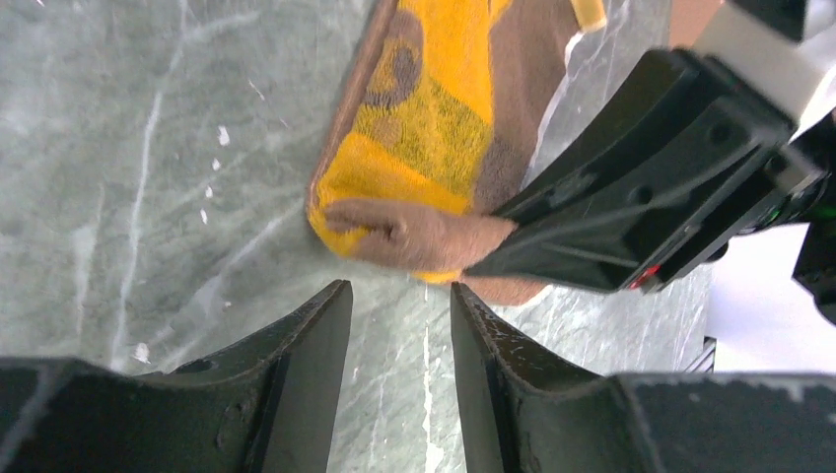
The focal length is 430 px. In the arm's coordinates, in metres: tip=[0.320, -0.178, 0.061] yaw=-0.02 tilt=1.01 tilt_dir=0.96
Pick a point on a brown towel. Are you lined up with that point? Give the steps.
Brown towel: at (459, 71)
Going straight down, the gripper lands at: (319, 266)
Offset right in the image ≈ 0.066 m
Offset up in the image ≈ 0.093 m
Image right, in the arm's axes = (cos(yaw), sin(yaw)) = (cos(-0.02), sin(-0.02)) = (1.000, -0.020)
Image up, in the arm's axes = (-sin(yaw), cos(yaw)) = (0.020, 1.000)
Move = offset right · image right + offset up · image up = 0.066 · (1.000, -0.020) + 0.093 · (0.020, 1.000) = (0.068, 0.092) m
Target = tip + move = (0.320, -0.178) + (0.068, 0.092) = (0.388, -0.086) m
Distance to move = √(0.068² + 0.092²) = 0.114 m
Lined up (within 0.02 m)? 0.114 ≥ 0.02, so no
